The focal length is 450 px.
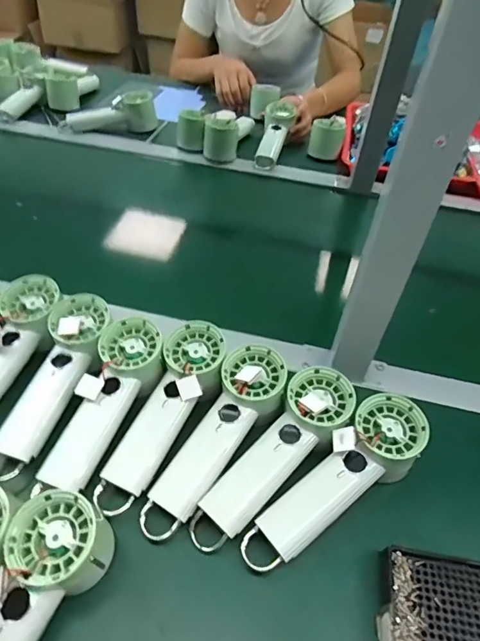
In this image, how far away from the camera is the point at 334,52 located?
110.1 centimetres

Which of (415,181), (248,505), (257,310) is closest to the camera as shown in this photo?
(415,181)

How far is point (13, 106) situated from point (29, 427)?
75.3 centimetres

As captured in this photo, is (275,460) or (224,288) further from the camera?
(224,288)

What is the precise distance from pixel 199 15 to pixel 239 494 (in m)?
1.183

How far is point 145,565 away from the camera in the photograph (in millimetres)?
380

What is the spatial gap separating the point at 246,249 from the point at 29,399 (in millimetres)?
531

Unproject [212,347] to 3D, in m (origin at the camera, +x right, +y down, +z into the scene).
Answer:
(-0.029, 0.028, 0.470)

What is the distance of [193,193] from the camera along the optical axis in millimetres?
908

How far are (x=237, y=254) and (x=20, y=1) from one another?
7.107 ft

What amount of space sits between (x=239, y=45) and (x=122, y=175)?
52.4 cm

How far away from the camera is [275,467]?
1.314 ft

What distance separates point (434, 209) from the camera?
0.347 meters

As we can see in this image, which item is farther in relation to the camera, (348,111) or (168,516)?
(348,111)

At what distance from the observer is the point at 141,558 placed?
38.0 centimetres

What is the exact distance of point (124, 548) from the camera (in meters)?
0.380

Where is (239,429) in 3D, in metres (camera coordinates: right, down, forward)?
(0.000, 0.103, 0.423)

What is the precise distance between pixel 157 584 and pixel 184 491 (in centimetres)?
7.9

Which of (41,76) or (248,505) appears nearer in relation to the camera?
(248,505)

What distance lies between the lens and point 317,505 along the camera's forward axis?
38.4 centimetres

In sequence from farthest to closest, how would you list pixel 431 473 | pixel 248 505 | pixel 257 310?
pixel 257 310 → pixel 431 473 → pixel 248 505

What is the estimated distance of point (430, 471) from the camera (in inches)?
17.02

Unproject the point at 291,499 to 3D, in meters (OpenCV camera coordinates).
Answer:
(0.044, 0.153, 0.384)
